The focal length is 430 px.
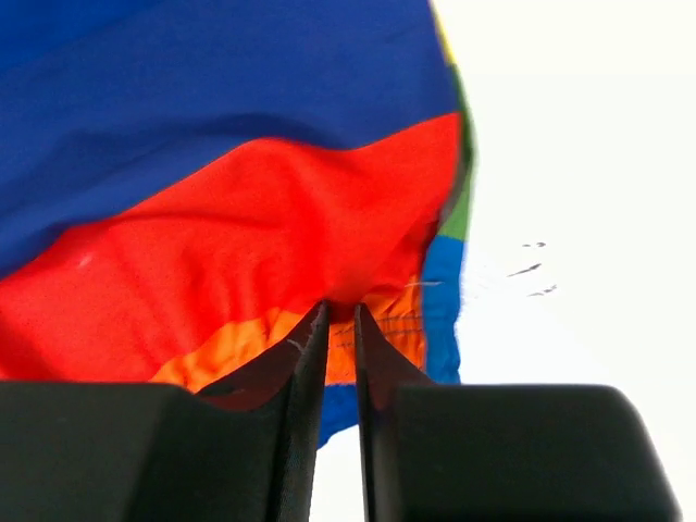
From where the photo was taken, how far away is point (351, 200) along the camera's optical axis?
15.8 centimetres

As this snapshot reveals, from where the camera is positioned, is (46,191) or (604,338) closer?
(46,191)

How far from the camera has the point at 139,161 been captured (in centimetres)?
16.2

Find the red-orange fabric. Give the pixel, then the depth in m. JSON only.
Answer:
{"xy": [218, 239], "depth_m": 0.165}

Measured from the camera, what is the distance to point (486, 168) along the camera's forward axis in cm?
18.0

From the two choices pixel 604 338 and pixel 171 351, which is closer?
pixel 171 351

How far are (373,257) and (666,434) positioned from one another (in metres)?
0.187

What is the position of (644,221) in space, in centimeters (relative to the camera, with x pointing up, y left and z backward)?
(1.6, -12.8, -18.9)

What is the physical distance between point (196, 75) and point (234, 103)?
0.057ft

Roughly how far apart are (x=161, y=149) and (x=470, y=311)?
0.147 m

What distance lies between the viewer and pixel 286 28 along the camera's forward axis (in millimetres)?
156

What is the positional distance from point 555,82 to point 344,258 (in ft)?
0.369

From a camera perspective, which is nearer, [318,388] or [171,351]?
[318,388]

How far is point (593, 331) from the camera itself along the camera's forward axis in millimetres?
202

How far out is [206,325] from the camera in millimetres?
169

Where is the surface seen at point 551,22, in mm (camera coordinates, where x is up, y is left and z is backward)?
(93, -77, -167)

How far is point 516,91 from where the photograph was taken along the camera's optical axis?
0.173 metres

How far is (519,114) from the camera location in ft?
0.576
